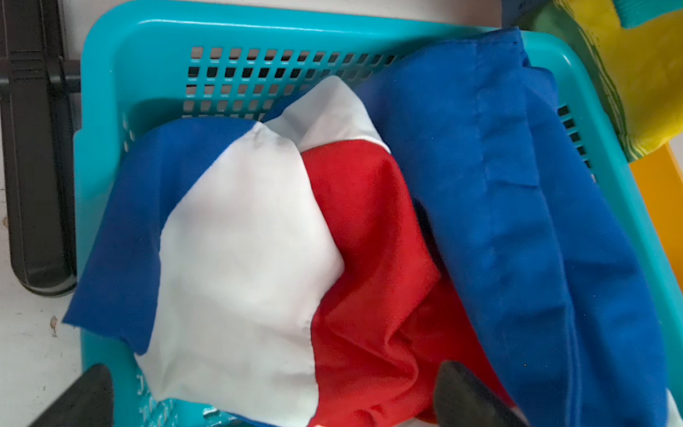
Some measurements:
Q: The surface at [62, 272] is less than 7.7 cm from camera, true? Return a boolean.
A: False
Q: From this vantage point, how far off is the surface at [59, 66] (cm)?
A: About 19.5 cm
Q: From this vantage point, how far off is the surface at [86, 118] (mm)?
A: About 142 mm
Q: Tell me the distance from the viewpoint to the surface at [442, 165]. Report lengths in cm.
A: About 17.5 cm
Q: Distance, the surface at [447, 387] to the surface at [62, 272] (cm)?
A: About 19.0 cm
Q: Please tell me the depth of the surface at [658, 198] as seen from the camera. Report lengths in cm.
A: About 43.7 cm
